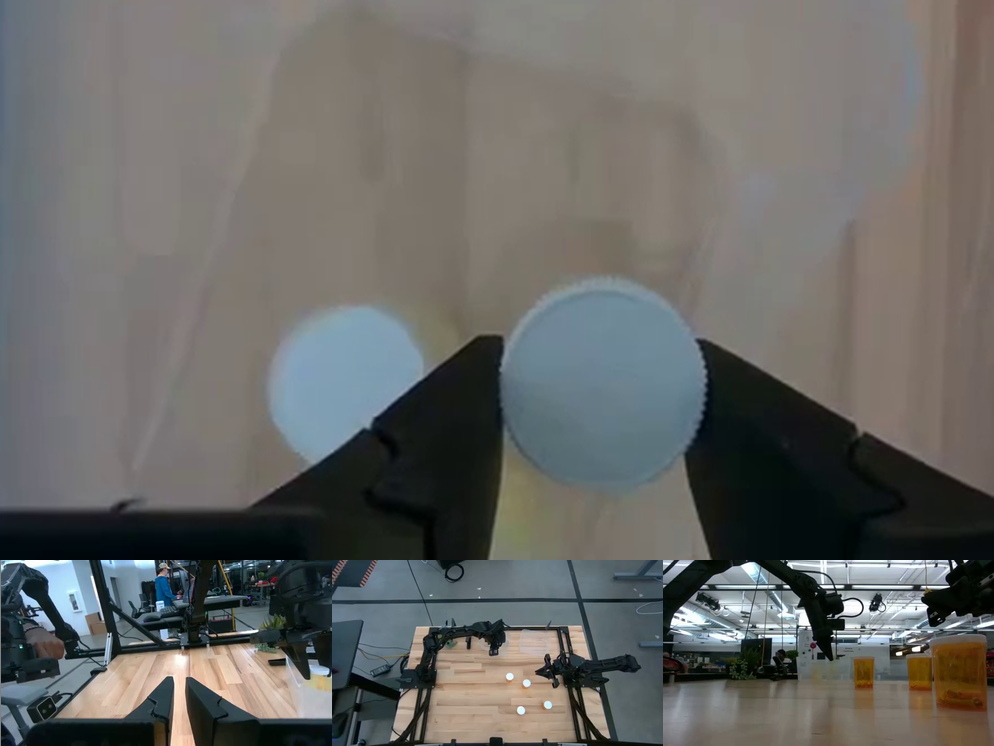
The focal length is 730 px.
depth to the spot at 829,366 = 17 centimetres
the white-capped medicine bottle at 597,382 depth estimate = 9 centimetres
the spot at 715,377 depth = 9 centimetres
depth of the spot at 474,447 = 8 centimetres
